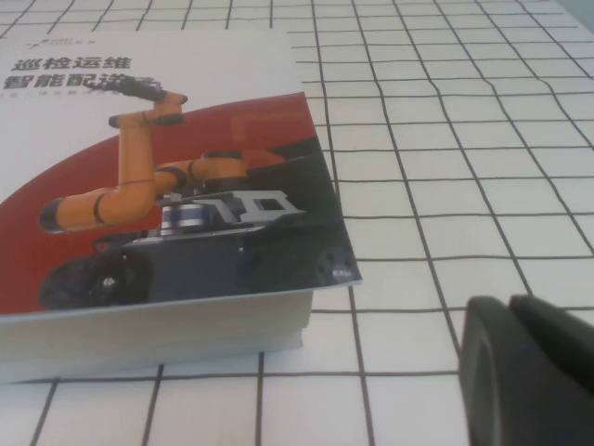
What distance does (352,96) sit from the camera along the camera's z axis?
0.487m

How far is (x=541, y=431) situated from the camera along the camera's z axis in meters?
0.069

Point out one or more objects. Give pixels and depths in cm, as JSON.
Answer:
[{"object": "grid cloth", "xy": [446, 204], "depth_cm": 36.7}, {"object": "book", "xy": [159, 185], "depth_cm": 28.2}]

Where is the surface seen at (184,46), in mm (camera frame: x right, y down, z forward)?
(-78, -135, 416)

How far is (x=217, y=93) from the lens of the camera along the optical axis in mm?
362

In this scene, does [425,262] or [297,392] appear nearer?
[297,392]

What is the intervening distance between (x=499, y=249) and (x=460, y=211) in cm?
3.9

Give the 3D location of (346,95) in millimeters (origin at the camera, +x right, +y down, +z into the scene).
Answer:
(50, -117, 489)

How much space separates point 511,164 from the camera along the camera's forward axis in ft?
1.321

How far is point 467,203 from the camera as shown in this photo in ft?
1.208

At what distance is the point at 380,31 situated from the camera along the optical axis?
1.977 ft

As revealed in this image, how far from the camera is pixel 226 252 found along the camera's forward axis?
24.2 centimetres

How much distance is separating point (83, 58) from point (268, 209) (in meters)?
0.219

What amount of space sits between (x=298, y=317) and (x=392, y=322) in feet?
0.210

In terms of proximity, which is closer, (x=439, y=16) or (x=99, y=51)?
(x=99, y=51)

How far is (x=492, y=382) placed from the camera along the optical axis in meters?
0.096

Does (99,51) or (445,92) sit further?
(445,92)

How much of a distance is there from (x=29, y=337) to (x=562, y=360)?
210 millimetres
